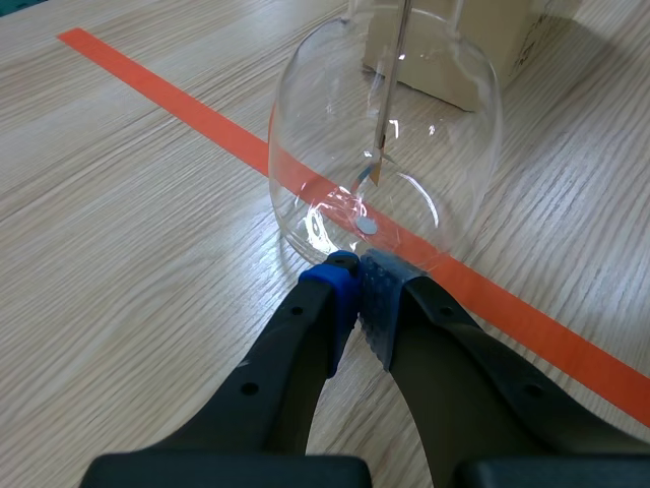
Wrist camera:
range to pixel (80,337): 168 mm
range to pixel (482,169): 233 mm
range to pixel (563,83): 280 mm
